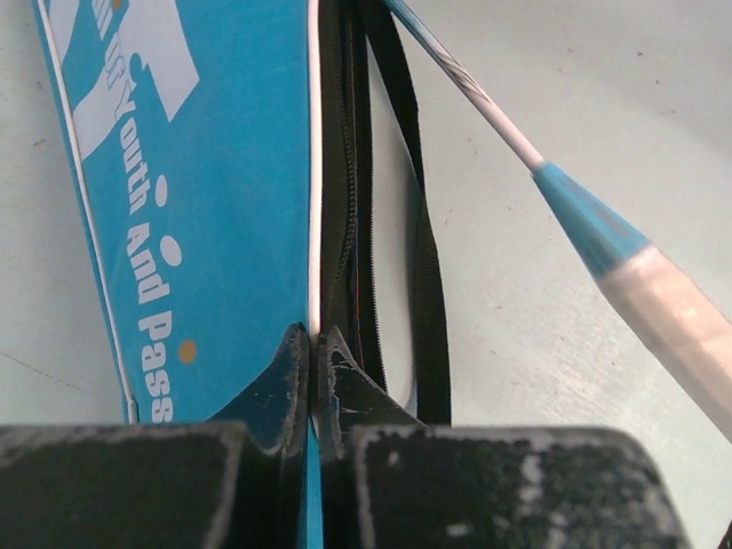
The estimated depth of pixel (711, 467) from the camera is 30.1 centimetres.
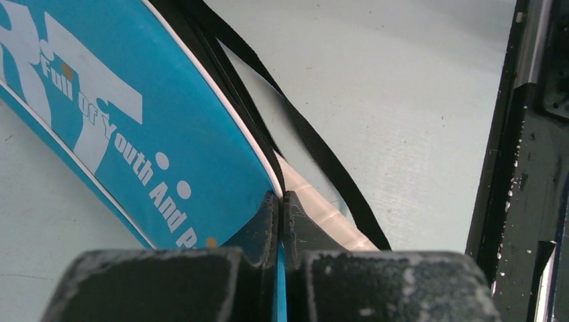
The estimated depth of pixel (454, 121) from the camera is 31.3 centimetres.
